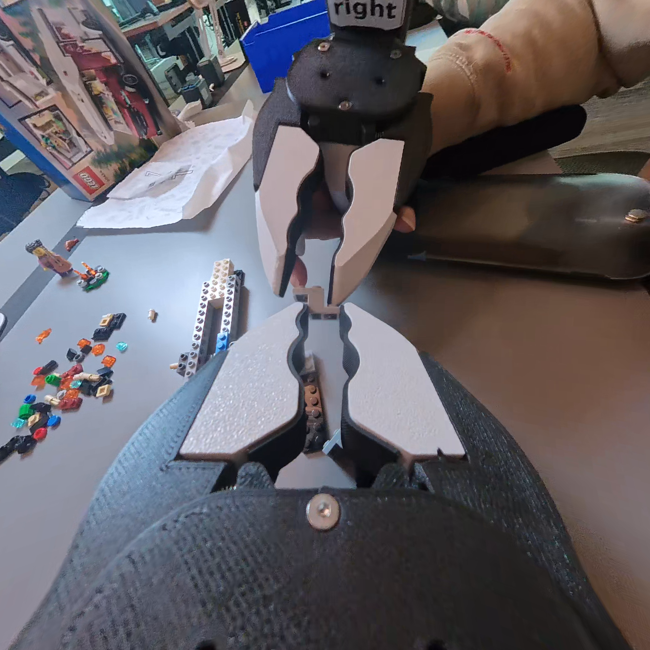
- What's the distance to the beige sleeve at (492,88) from the camera position?
- Roughly 8.9 inches.
- Next, the distance between the grey tabletop at (457,351) and the beige sleeve at (492,88).
- Roughly 8.8 inches.
- What's the range from the camera to pixel (635,39)?
- Roughly 8.3 inches.
- What's the camera's distance to pixel (149,177)?
- Roughly 16.4 inches.
- How far does the camera sit from the grey tabletop at (457,351)?
- Roughly 6.9 inches.
- Can you tell how far pixel (210,37) is from the camera?
- Roughly 37.4 inches.
- Estimate the distance that separates pixel (526,388) and pixel (149,177).
- Roughly 20.9 inches.
- Taking depth into account, what's the distance between pixel (317,207) and pixel (581,272)?
- Roughly 7.0 inches.
